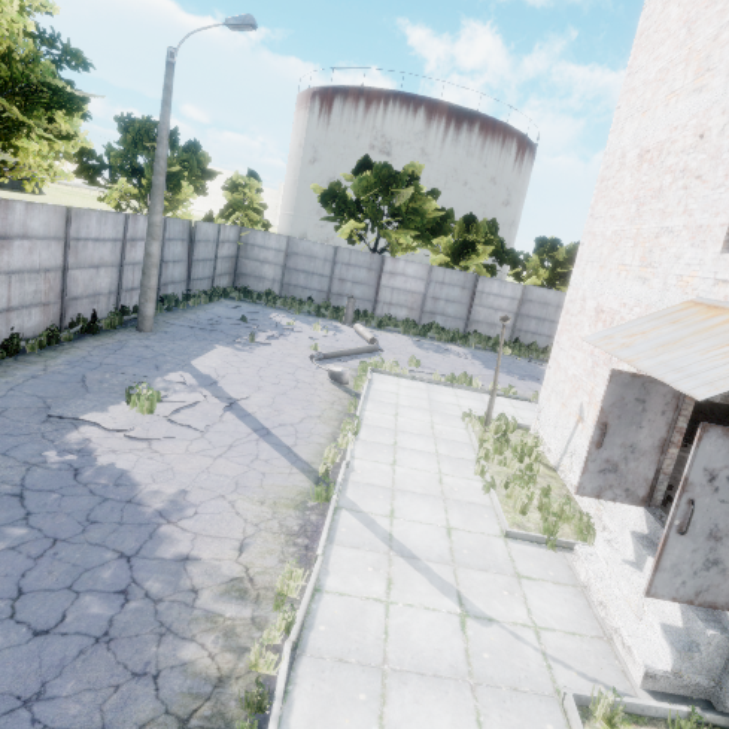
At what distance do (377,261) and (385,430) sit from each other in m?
18.1

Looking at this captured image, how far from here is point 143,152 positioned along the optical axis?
24253 mm

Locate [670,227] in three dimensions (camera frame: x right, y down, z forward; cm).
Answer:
(560, -251, 813)

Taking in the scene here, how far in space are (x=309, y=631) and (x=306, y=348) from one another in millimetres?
13526

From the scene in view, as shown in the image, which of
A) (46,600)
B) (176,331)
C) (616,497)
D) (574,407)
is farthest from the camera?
(176,331)

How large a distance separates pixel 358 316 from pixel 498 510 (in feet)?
62.7

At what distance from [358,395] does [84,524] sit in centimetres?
823

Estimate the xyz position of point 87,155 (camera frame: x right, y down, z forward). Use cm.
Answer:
(-1344, -1029, 2420)

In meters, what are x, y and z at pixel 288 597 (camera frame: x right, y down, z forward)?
(-0.92, 2.93, 6.32)

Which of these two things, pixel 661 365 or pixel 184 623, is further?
pixel 184 623

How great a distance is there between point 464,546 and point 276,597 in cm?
327

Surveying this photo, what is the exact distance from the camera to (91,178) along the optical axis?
23864 millimetres

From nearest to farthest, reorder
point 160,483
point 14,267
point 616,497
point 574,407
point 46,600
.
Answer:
point 46,600 → point 616,497 → point 160,483 → point 574,407 → point 14,267

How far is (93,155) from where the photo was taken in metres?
23.6

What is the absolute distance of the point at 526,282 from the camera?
31.8m

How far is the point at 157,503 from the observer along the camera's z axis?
7.81m

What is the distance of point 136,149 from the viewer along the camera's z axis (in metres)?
24.1

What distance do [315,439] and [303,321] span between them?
1351 cm

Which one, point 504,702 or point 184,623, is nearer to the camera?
point 504,702

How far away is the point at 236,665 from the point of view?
5308 millimetres

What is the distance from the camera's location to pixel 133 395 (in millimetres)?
10819

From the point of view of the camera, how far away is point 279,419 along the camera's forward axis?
11.7 m
